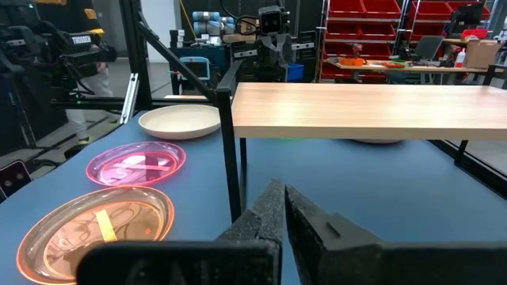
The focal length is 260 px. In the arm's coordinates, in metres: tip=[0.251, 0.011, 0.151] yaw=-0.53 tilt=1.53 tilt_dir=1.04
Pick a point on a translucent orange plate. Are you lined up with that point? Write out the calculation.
Translucent orange plate: pixel (125, 213)
Going straight down, the gripper lands: below the picture
Offset right in the picture ≈ -0.176 m
Offset up in the picture ≈ 0.176 m
Picture right, in the arm's axes = (cos(yaw), sin(yaw)) = (cos(-0.53), sin(-0.53)) = (0.863, -0.506)
Picture up, in the arm's axes = (-sin(yaw), cos(yaw)) = (0.506, 0.863)
Move = offset right · picture right + offset up · picture up = -0.176 · (0.863, -0.506) + 0.176 · (0.506, 0.863) = (-0.063, 0.241) m
Goal = tip + move = (0.251, 0.011) + (-0.063, 0.241) = (0.188, 0.252) m
Distance to move = √((-0.063)² + 0.241²) = 0.249 m
Lined up (within 0.02 m)? 0.249 ≥ 0.02, so no
